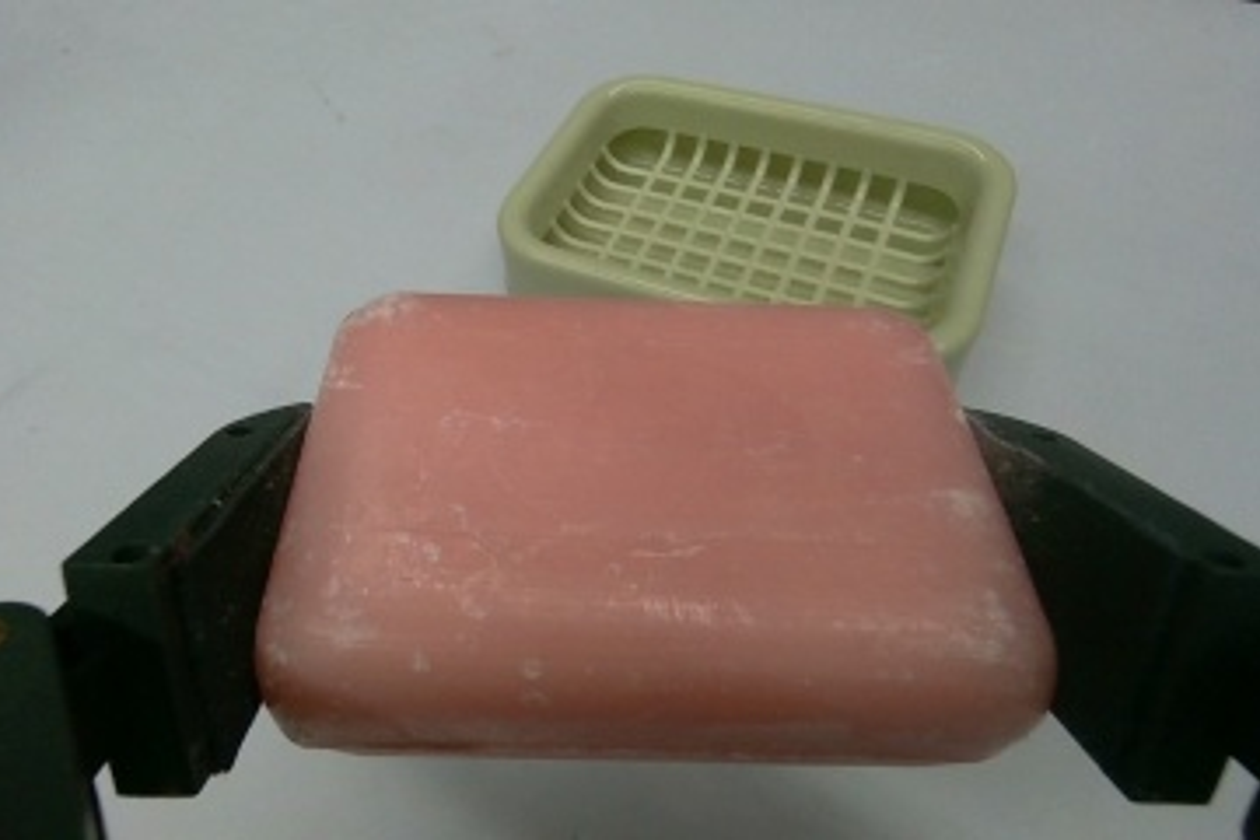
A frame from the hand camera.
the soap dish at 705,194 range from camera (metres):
0.23
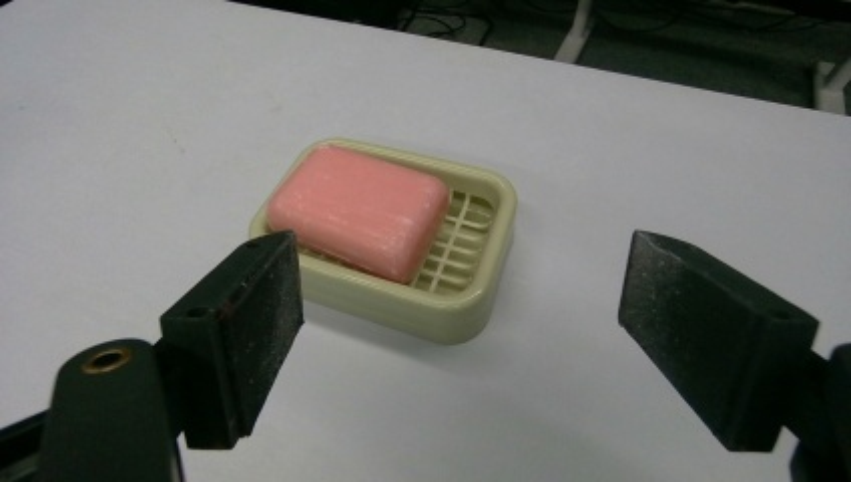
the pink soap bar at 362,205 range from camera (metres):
0.20
